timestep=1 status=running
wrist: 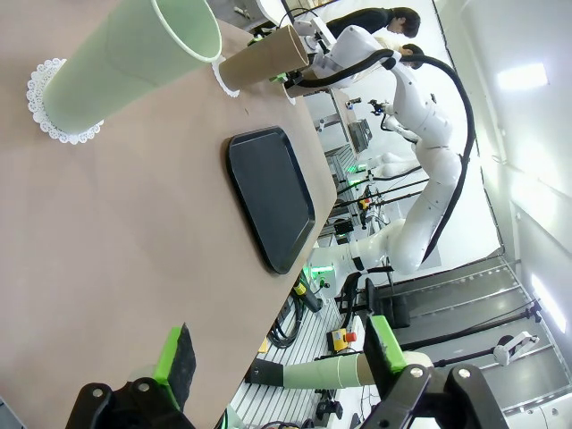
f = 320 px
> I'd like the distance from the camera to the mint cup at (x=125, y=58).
I'd say 0.184m.
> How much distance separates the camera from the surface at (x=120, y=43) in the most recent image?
0.175m, roughly.
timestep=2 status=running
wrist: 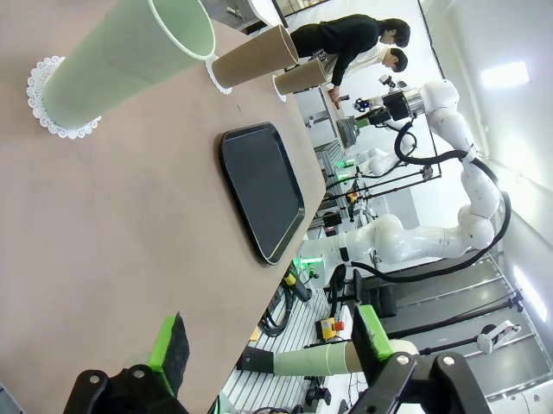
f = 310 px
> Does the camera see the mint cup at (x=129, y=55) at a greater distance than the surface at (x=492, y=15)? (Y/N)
N
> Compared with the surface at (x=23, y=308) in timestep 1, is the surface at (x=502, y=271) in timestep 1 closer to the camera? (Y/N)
N
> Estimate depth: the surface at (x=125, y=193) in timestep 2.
Its depth is about 0.313m.
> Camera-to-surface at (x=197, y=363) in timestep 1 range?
Roughly 0.332m from the viewpoint.
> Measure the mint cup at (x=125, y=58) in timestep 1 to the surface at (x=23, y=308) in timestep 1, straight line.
Just about 0.190m.
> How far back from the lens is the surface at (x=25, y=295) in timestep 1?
Roughly 0.179m from the viewpoint.
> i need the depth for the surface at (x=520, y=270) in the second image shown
It's about 3.304m away.
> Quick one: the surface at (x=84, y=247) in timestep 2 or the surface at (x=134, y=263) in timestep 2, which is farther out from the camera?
Looks like the surface at (x=134, y=263) in timestep 2.
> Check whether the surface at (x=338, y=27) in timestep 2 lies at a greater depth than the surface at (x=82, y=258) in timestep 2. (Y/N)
Y
